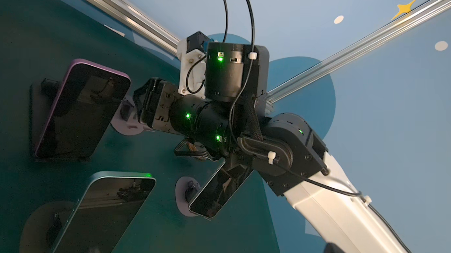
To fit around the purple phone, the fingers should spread 7 cm.
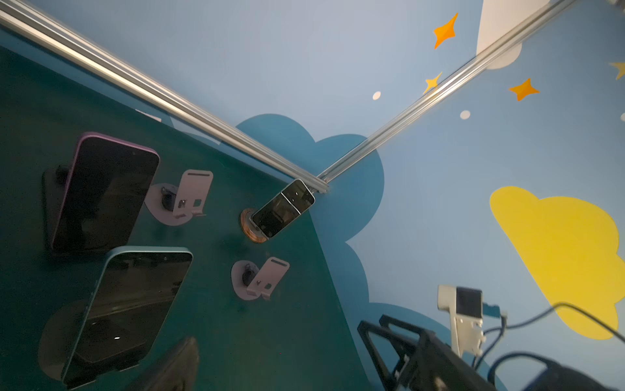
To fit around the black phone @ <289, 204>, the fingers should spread 7 cm.
